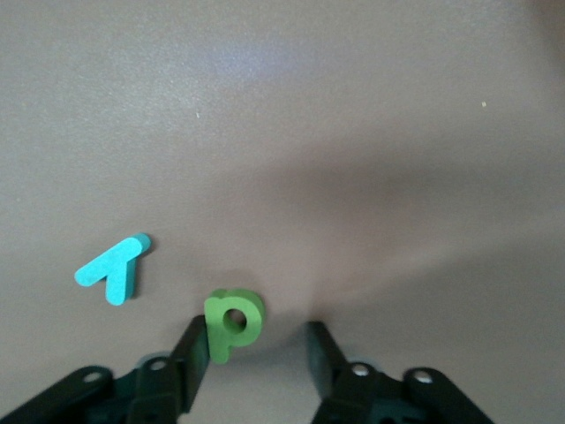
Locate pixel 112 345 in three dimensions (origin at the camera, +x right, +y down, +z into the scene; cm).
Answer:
(-8.2, 6.3, 16.1)

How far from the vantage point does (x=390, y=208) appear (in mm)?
137

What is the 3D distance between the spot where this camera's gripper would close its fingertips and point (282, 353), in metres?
0.01

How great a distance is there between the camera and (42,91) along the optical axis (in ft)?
0.45

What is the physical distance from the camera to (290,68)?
12.8 cm

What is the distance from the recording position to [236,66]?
0.425ft

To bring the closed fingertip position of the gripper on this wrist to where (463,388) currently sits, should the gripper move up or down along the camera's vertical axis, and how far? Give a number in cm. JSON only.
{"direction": "down", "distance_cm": 1.9}

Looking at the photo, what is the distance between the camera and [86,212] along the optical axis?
0.482 ft

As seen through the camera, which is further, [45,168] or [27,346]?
[27,346]

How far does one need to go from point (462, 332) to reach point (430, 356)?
0.02m

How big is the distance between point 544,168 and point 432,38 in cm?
6.6

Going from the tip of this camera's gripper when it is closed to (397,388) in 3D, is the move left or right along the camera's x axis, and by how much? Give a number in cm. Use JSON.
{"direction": "right", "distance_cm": 4.6}

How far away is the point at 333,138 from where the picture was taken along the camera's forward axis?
13.3 centimetres

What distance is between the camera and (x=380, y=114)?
0.13 m

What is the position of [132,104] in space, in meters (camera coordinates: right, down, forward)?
(-0.061, -0.043, 0.135)

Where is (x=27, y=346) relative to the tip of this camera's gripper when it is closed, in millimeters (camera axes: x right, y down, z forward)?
(-114, 5, 0)

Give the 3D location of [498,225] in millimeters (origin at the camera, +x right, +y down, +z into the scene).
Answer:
(86, 5, 136)

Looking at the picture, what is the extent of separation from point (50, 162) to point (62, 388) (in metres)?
0.09

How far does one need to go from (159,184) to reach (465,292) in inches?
5.36

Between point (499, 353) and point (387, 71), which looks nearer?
point (387, 71)

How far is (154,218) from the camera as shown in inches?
5.72

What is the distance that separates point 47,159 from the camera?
143 millimetres

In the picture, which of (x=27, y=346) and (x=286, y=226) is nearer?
(x=286, y=226)

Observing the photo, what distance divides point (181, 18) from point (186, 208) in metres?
0.07

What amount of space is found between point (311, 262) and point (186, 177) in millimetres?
63
